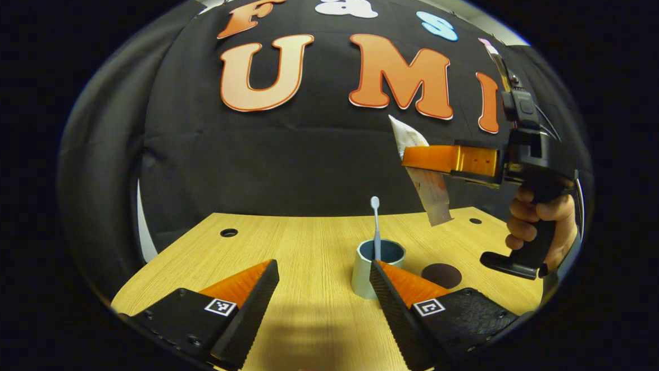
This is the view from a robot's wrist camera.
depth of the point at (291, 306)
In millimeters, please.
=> 247 millimeters
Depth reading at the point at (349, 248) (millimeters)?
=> 451 millimeters
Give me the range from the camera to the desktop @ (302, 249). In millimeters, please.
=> 444 millimeters
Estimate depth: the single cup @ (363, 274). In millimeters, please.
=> 260 millimeters
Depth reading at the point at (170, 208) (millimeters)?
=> 536 millimeters
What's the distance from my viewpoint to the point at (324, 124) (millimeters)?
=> 536 millimeters
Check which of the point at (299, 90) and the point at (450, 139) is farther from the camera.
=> the point at (450, 139)
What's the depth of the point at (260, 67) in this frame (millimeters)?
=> 441 millimeters
